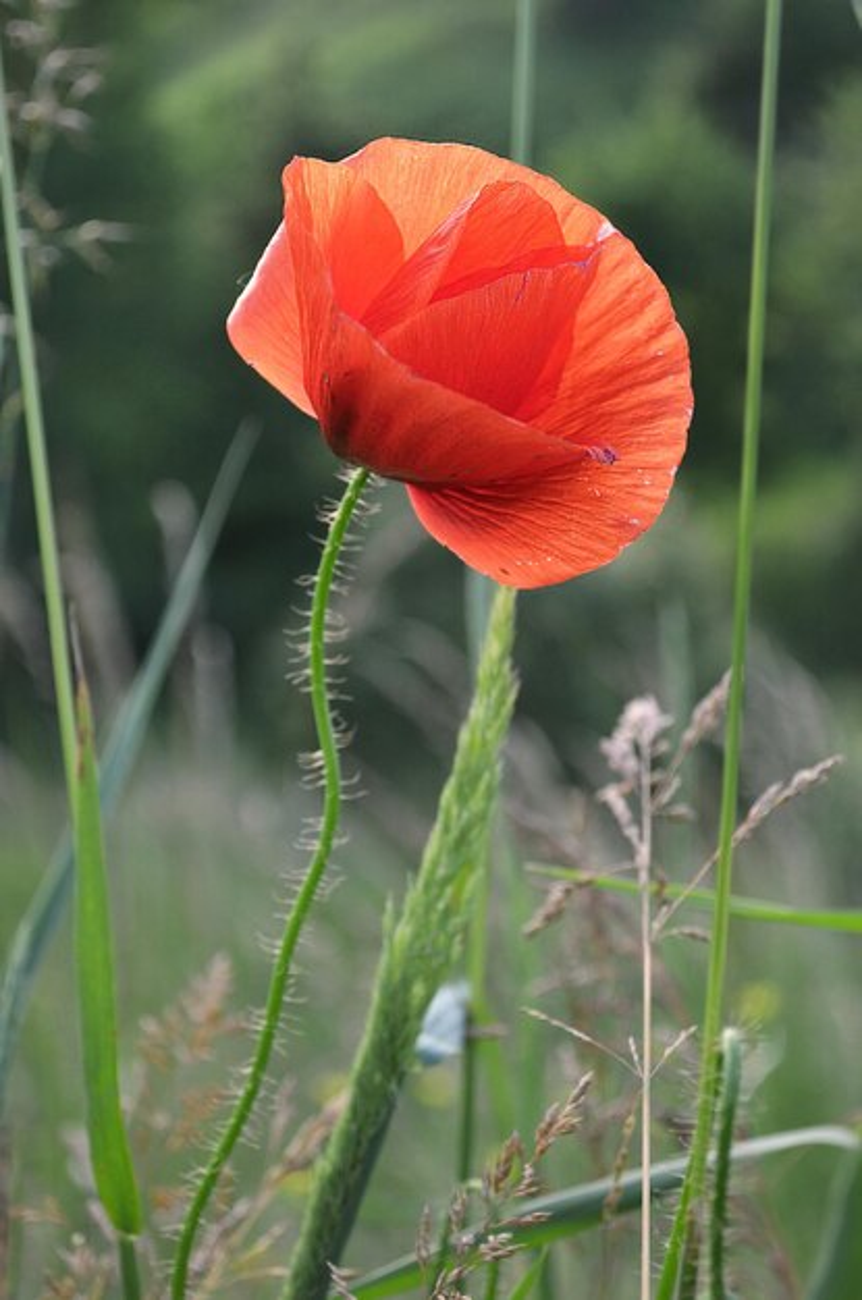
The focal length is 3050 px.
distance from camera to the vertical grass stalk at (100, 1008), in centimetres? Round it. Say it as you would aloud.

Forty-five centimetres

Report the depth value at the crinkled petal at (399, 399). Report lengths in centimetres. Round it. Say it as you would aloud.

Forty-four centimetres

How far off is the green stem at (723, 1155) from whoever took this picture, in centimetres? Round it. Say it as you would aloud.

Forty-two centimetres

